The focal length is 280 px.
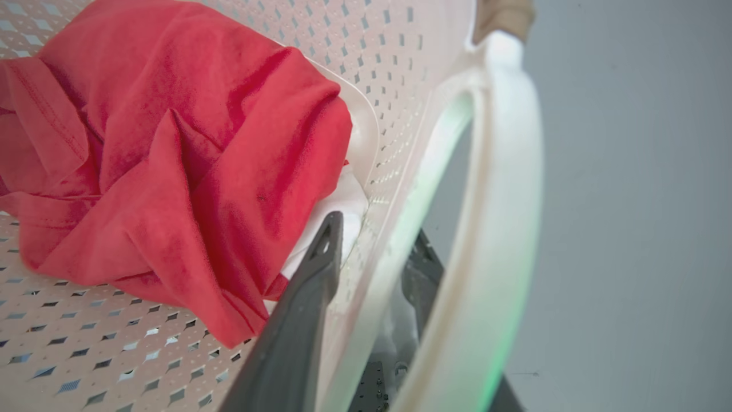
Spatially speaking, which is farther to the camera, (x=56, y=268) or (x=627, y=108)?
(x=627, y=108)

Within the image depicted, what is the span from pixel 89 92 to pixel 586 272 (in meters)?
0.458

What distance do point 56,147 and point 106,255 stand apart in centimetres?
9.9

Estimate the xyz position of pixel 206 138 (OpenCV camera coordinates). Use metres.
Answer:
(-0.102, -0.041, 0.182)

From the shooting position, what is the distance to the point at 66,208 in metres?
0.183

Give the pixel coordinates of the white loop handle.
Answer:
(504, 172)

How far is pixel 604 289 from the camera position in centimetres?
28.5

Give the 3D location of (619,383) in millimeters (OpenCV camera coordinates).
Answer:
(282, 200, 293)

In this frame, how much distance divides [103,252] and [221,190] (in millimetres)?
76

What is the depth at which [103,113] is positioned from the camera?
0.624 ft

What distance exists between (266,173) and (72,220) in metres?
0.148

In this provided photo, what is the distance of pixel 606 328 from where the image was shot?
0.288m

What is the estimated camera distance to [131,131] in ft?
0.597

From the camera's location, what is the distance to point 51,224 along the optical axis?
179 mm

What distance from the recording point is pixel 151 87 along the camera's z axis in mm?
176

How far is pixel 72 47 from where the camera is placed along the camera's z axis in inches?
7.34
